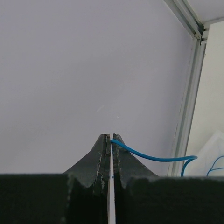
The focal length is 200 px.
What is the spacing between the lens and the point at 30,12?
287 millimetres

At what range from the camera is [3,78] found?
0.880ft

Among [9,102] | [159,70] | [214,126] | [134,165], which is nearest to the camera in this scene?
[134,165]

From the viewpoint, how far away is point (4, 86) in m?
0.270

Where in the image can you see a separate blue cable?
[161, 159]

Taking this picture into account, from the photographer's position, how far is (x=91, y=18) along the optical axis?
1.165 feet

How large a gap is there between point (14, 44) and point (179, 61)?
0.428m

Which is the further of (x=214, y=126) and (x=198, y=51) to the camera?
(x=198, y=51)

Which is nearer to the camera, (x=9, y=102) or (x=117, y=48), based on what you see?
(x=9, y=102)

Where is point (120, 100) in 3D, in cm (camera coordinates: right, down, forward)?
(1.7, -2.3, 41.4)

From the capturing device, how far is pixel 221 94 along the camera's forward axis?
0.465 m

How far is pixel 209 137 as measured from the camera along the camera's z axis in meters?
0.453

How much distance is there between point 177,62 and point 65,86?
1.160 feet

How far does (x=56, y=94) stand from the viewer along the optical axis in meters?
0.319

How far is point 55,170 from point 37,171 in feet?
0.095

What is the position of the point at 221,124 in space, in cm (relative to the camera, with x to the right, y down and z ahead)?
(24.3, 2.8, 44.1)

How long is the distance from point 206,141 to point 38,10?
1.372ft

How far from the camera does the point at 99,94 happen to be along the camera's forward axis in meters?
0.376
